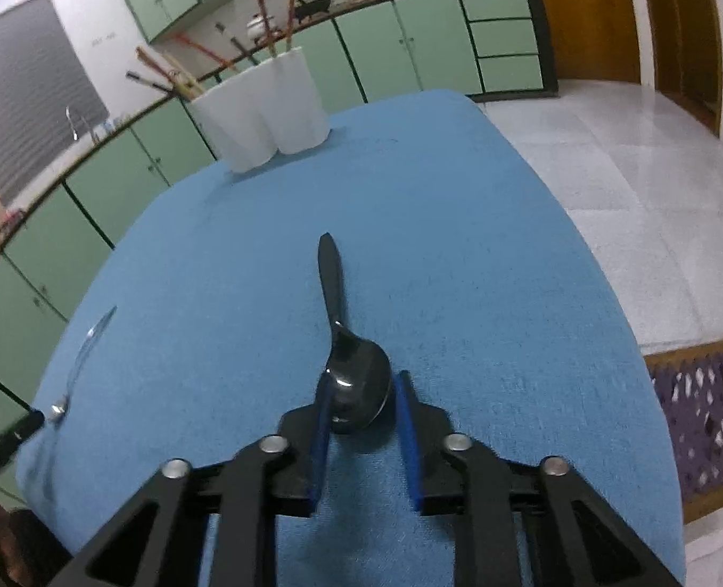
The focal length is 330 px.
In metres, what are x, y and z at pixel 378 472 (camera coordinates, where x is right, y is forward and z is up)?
(0.006, 0.106, -0.065)

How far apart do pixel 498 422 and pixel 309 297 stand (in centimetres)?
11.8

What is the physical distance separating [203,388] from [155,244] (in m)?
0.278

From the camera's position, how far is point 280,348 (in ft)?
0.534

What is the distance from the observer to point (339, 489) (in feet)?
0.347

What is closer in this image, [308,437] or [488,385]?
[308,437]

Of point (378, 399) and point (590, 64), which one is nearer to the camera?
point (378, 399)

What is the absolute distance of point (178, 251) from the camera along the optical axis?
300 millimetres

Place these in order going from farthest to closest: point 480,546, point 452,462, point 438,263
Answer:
point 438,263 → point 452,462 → point 480,546

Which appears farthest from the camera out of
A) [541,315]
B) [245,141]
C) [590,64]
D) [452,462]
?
[590,64]

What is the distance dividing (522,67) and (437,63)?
501 mm

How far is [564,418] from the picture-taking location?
95 mm

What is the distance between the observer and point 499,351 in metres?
0.122

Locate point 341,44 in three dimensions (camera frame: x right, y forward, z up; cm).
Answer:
(-12.5, 154.0, 149.4)

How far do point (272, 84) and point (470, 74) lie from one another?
1.776 m

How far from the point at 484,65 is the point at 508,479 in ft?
6.761

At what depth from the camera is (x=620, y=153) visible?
94.1cm

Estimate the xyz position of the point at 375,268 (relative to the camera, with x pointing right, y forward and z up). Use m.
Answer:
(0.007, 0.179, 0.014)

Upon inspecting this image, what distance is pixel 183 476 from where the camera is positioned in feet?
0.192

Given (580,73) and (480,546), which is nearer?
(480,546)

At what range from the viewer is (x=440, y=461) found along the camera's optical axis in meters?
0.072

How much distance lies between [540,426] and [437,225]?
0.413 ft

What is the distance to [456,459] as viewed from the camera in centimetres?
6.9
